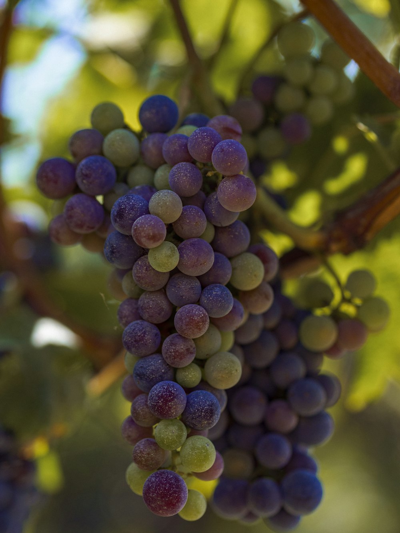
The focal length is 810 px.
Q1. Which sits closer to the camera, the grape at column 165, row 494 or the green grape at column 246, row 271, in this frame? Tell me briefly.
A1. The grape is closer.

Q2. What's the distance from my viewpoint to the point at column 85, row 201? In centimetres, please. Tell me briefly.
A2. The depth is 26.5 centimetres.

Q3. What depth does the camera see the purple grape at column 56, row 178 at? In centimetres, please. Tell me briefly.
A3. Looks like 27.0 centimetres.

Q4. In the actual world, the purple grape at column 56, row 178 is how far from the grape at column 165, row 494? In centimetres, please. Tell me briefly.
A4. ~11.1 centimetres

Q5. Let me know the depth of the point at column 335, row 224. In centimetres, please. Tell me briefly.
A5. About 31.4 centimetres.

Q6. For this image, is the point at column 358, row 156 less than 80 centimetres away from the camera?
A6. yes

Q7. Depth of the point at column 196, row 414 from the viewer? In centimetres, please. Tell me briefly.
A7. Roughly 23.1 centimetres.

